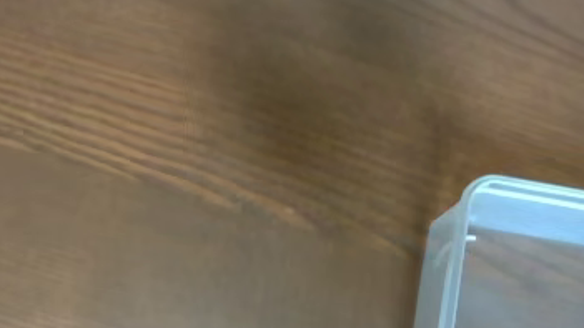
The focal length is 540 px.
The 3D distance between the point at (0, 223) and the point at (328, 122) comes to 252 mm.
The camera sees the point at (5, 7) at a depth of 428 mm.
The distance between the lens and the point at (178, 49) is 430 mm.
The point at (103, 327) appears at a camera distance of 371 mm.
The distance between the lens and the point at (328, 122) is 424 mm.
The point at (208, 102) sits 420 mm from the camera.
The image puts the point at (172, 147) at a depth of 409 mm.
